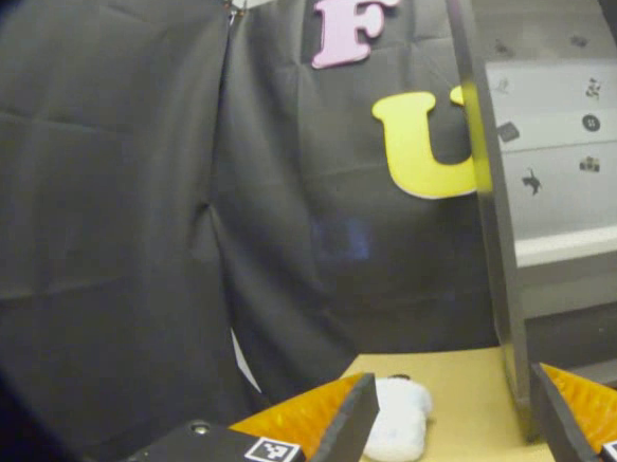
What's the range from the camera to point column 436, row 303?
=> approx. 31.3 inches
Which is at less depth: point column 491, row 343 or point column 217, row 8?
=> point column 491, row 343
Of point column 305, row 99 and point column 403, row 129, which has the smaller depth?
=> point column 403, row 129
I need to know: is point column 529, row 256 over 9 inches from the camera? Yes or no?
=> yes
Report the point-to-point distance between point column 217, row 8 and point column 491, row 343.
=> approx. 64.5 inches
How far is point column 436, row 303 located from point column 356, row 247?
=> approx. 10.3 inches
